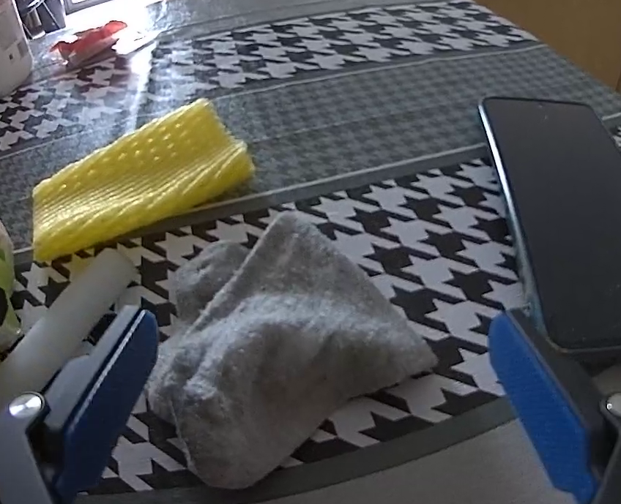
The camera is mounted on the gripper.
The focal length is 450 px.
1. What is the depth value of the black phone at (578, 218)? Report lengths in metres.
Approximately 0.158 metres.
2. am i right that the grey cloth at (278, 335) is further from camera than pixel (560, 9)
No.
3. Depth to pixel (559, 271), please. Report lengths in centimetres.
Approximately 14.3 centimetres.
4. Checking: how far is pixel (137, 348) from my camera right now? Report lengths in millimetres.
Approximately 100 millimetres.
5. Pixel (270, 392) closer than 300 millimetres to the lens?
Yes.
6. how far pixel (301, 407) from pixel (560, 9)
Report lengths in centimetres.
Approximately 78.3 centimetres.
